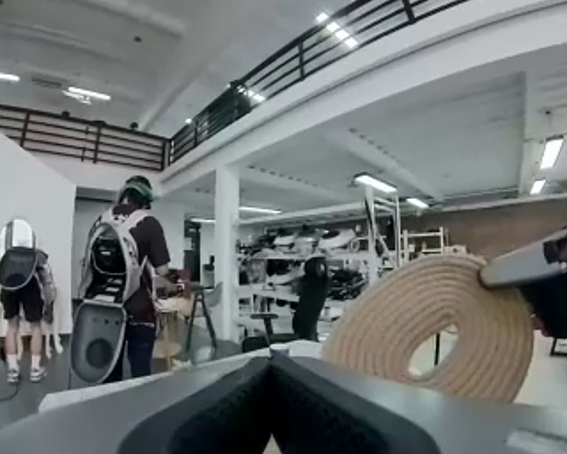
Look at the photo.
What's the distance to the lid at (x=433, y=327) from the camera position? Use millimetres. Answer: 222 millimetres.
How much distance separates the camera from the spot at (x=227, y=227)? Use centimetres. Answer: 341.3 centimetres.
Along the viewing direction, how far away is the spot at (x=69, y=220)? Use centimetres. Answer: 282.5 centimetres.
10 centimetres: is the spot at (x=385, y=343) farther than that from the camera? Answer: Yes.
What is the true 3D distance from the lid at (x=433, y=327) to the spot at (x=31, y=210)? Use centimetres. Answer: 386.3 centimetres.
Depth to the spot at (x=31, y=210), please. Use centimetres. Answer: 244.4 centimetres.
